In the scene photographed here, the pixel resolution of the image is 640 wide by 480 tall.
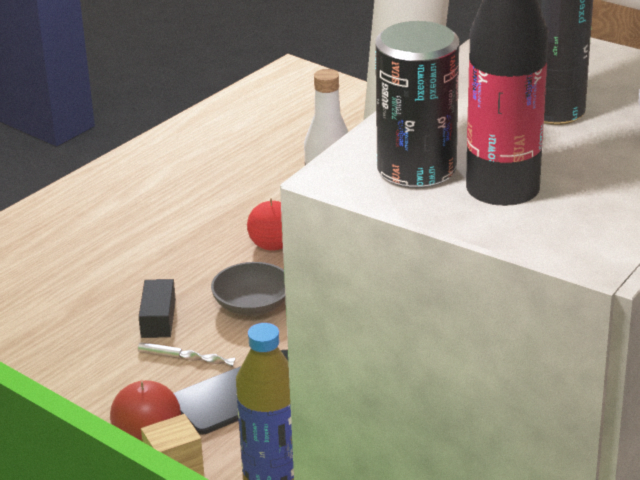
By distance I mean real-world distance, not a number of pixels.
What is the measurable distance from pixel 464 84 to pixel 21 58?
2378 mm

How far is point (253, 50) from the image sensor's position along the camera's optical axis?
4.142 metres

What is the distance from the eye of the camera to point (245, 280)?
1950mm

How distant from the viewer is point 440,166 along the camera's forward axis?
1299 millimetres

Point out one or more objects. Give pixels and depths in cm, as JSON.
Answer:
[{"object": "can", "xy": [417, 103], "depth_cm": 126.1}]

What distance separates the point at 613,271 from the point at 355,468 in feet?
1.134

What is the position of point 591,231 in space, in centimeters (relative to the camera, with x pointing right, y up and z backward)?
(21.0, 0.7, -124.7)

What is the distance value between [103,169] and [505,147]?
1.049 metres

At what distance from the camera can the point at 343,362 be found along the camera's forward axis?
54.00 inches

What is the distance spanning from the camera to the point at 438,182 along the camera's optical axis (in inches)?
51.41

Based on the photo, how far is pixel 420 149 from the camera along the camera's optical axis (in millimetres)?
1284

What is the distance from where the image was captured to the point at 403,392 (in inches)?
53.03

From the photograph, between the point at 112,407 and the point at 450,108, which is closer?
the point at 450,108

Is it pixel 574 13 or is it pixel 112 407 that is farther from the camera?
pixel 112 407

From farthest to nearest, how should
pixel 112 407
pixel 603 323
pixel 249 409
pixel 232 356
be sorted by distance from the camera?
pixel 232 356, pixel 112 407, pixel 249 409, pixel 603 323

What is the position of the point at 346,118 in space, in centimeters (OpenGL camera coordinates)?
(3.8, 17.4, -230.7)

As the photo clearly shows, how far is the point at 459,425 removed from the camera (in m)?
1.328

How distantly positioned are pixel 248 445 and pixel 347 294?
1.111 feet
